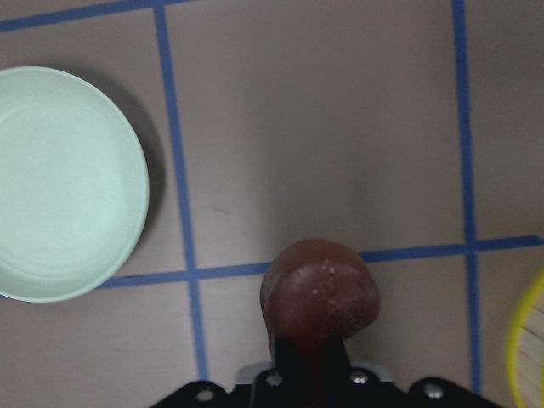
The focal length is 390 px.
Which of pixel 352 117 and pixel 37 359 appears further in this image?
pixel 37 359

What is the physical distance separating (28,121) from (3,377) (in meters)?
0.25

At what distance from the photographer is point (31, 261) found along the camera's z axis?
35.8cm

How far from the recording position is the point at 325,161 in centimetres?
33.5

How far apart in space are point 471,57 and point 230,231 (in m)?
0.25

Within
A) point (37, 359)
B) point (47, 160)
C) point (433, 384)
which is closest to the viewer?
point (433, 384)

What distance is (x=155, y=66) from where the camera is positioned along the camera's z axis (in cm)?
33.8

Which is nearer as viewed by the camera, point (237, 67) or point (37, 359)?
point (237, 67)

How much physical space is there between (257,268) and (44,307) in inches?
8.07

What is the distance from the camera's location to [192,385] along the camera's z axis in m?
0.11

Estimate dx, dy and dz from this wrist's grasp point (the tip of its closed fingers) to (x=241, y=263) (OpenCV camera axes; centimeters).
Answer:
(-4.2, -0.5, 18.8)

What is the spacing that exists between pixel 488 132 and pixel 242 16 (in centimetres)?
22.5

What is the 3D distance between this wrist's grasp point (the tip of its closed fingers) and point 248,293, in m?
0.20

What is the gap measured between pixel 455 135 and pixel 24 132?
1.223 ft

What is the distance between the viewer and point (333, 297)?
0.15 m

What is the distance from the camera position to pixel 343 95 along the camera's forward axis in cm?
32.9

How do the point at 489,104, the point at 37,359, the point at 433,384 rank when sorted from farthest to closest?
the point at 37,359, the point at 489,104, the point at 433,384

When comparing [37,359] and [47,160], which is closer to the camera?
[47,160]

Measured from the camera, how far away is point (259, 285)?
349 millimetres

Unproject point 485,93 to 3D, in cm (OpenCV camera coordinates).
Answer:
(17.1, -8.9, 32.0)

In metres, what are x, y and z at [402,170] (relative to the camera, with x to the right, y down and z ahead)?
(0.107, -0.028, 0.331)

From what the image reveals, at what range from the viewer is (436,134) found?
32.6cm

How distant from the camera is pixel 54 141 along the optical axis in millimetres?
347

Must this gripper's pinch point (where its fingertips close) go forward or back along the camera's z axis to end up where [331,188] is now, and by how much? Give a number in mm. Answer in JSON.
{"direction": "forward", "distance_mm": 176}

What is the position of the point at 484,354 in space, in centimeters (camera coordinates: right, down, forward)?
(18.0, 13.0, 33.9)

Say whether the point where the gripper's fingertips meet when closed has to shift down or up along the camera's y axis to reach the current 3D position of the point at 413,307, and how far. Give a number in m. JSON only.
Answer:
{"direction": "down", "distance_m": 0.032}

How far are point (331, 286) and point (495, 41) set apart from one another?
0.28 meters
